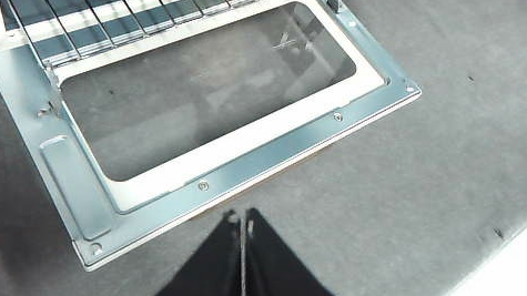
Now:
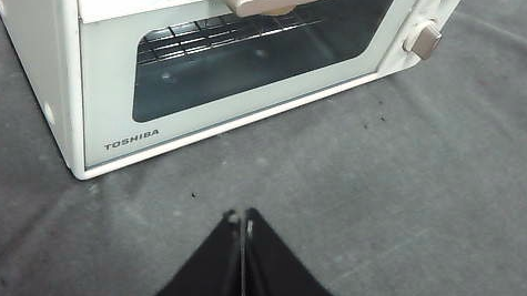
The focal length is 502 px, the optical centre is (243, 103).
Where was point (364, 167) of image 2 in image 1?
[292, 65]
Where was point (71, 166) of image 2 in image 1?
out of view
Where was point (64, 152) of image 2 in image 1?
out of view
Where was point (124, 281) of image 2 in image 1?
[36, 175]
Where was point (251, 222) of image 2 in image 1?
on the gripper
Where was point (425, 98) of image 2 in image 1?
out of view
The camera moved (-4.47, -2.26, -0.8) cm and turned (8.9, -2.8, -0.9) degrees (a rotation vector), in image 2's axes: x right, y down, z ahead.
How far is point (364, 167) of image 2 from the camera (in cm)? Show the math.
In image 1: (292, 65)
Lens distortion: small
Without the rotation = (292, 65) rotated by (-8.9, 2.8, 0.9) degrees = (317, 144)
Shift in x = 317 - 364 = -47 px
Pixels from centre = 317 - 243 = 74 px
Depth = (focal length * move right - pixels from centre * move ahead) / shift = (502 * (-4.47) - 74 * (-0.8)) / (-47) = (-2243.94 - (-59.2)) / (-47) = -2184.74 / (-47) = 46.5 cm
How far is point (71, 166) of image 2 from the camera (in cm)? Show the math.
In image 1: out of view, so can't triangulate
Depth by eye ~ 35.6 cm
